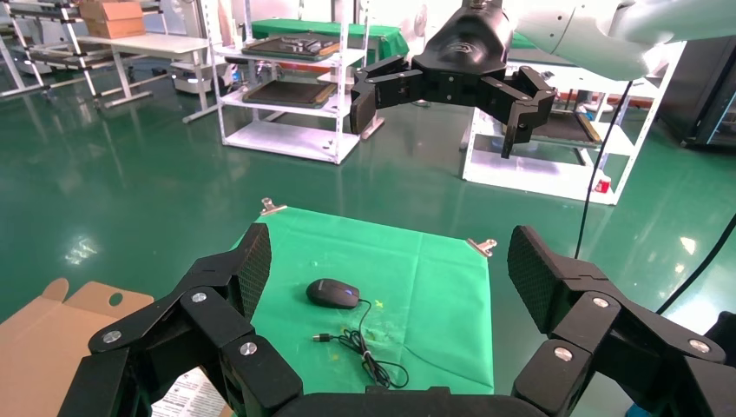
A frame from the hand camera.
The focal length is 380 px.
direct distance the surface at (442, 305)–the mouse @ (333, 294):
22.3 cm
direct distance the surface at (393, 308)–the surface at (351, 356):
13.9 cm
direct distance the surface at (384, 363)–the surface at (460, 355):
13.9 cm
direct distance the surface at (300, 360)–the surface at (443, 395):
62.7 cm
the surface at (443, 395) vs the mouse @ (333, 294) farther:
the mouse @ (333, 294)
the surface at (460, 355) z-depth:
67.4 cm
depth gap the surface at (393, 308) vs the surface at (384, 363):
10.7 cm
closer to viewer the surface at (442, 305) vs the surface at (300, 360):
the surface at (300, 360)
